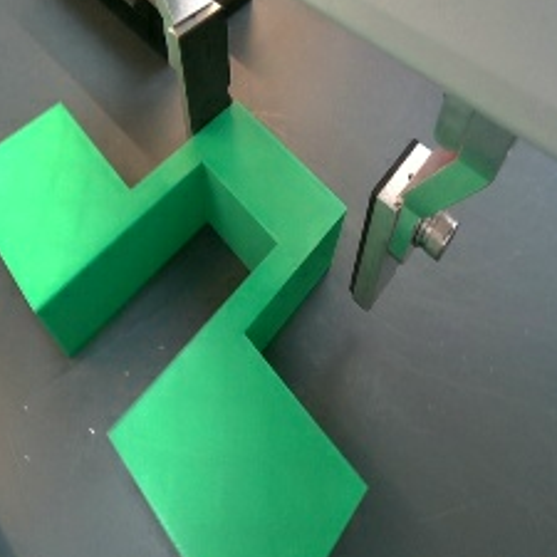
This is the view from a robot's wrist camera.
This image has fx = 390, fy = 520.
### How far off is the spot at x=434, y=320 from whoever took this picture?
0.167 m

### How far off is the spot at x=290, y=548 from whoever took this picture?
0.104 m

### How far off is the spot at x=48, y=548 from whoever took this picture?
0.121 m

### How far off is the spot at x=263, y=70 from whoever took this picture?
0.221 m

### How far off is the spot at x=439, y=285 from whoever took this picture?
0.174 m

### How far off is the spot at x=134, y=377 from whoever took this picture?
0.146 m

